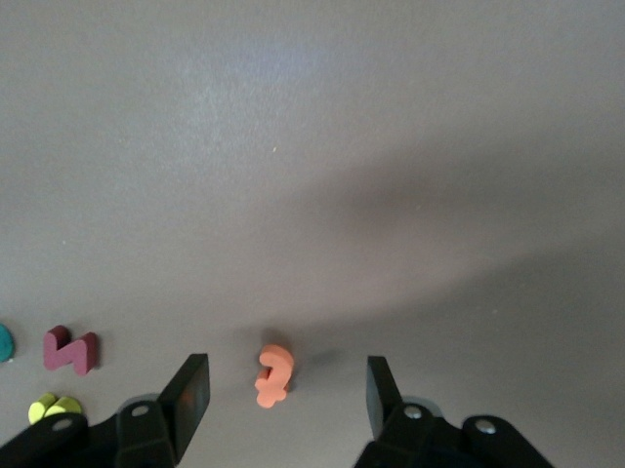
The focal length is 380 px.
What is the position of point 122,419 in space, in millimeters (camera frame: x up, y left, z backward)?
(-52, 54, -106)

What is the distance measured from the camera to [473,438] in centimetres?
9.9

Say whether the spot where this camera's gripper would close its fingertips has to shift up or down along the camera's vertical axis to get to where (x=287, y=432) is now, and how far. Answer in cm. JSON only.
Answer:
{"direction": "down", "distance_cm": 4.5}

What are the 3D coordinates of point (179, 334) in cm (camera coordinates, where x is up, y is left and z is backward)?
(-5.1, 7.0, -19.3)

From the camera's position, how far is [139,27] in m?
0.164

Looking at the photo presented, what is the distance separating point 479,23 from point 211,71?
113mm

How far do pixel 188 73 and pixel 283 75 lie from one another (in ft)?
0.139

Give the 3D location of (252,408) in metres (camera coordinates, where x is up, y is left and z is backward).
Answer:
(-0.091, 0.033, -0.198)

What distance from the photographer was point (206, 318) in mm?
190

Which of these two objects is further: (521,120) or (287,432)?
(287,432)

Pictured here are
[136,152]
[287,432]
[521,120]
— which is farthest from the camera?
[287,432]

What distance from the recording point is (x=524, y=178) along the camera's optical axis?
0.160 meters

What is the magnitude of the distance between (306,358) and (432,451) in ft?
0.311

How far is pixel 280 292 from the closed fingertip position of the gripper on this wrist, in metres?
0.038

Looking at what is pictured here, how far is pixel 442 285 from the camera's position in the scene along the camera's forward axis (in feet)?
0.570

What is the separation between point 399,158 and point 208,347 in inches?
5.21

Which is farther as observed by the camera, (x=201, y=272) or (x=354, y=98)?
(x=201, y=272)

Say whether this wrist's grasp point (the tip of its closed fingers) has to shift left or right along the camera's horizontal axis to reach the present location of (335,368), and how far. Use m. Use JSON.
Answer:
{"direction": "right", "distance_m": 0.021}

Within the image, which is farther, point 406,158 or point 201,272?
point 201,272

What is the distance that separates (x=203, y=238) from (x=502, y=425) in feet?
0.461

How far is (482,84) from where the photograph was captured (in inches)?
6.08

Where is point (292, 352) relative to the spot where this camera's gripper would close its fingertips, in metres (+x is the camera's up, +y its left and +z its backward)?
(0.001, 0.000, -0.025)

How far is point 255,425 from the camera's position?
0.200 metres

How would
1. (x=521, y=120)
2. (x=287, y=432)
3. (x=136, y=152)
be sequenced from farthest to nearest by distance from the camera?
(x=287, y=432), (x=136, y=152), (x=521, y=120)

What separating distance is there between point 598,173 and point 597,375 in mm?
95

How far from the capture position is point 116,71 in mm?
169

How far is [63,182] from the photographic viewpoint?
0.598ft
